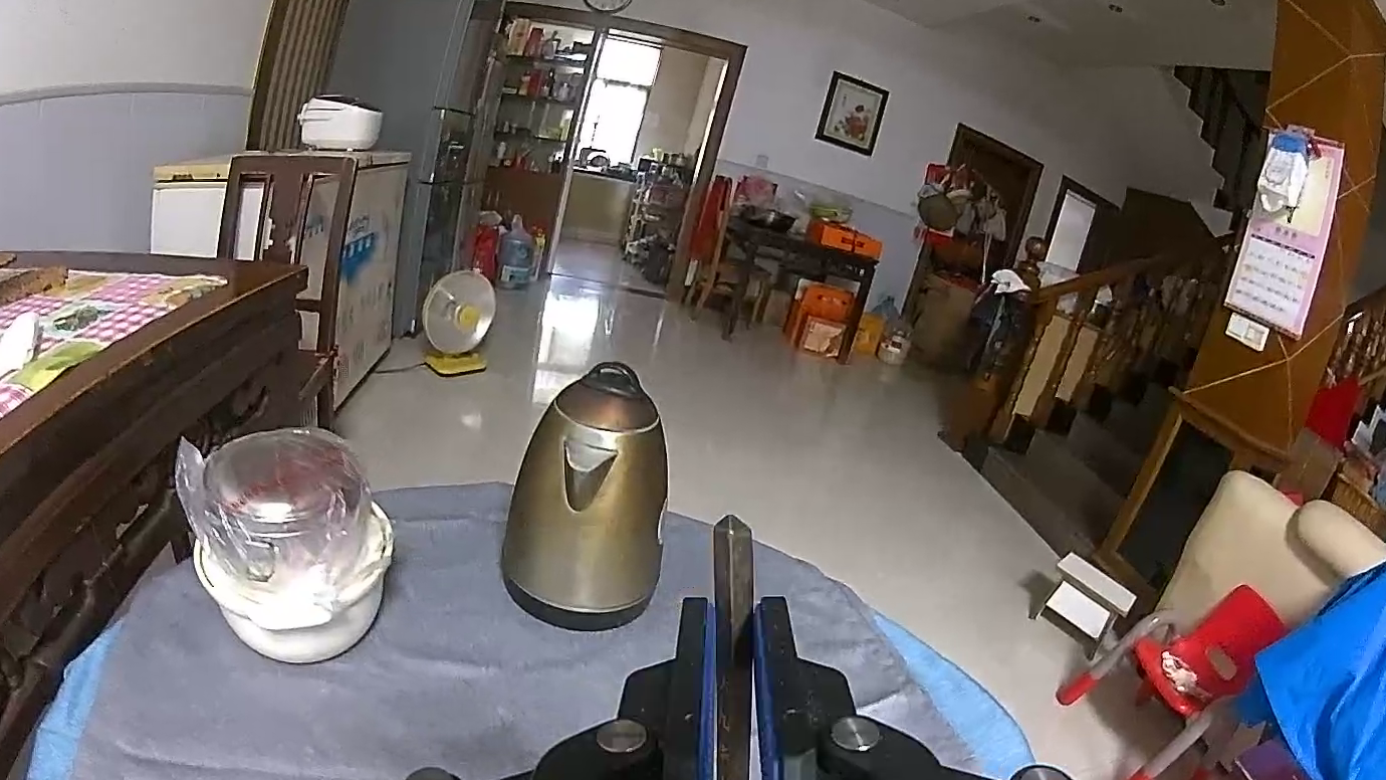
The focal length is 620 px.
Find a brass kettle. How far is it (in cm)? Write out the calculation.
Pixel: (583, 545)
Opposite edges: (570, 628), (609, 362)
Span in the image = √((609 - 570)² + (628 - 362)²) = 269 px
Real span ≈ 23.9 cm
Distance from the camera = focal length · real span / span in the image = 620 · 23.9 / 269 = 55.1 cm
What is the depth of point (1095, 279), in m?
2.835
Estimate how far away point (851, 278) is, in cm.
427.8
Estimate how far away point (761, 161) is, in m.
4.365
